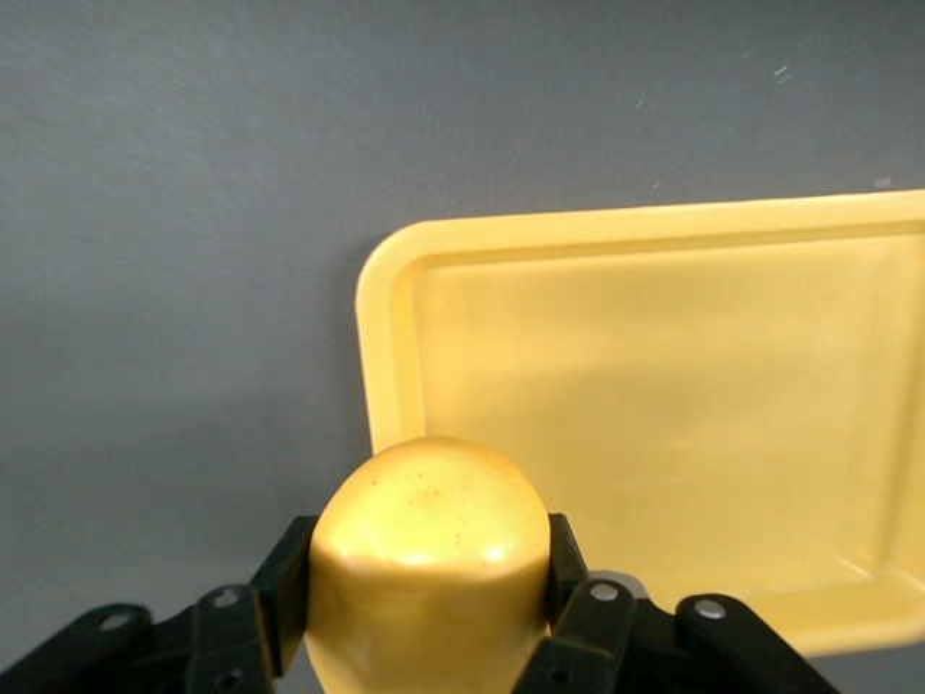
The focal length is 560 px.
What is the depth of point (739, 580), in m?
0.342
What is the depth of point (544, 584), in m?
0.133
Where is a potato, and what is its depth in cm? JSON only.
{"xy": [429, 555], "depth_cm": 12.1}
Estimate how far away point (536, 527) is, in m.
0.133
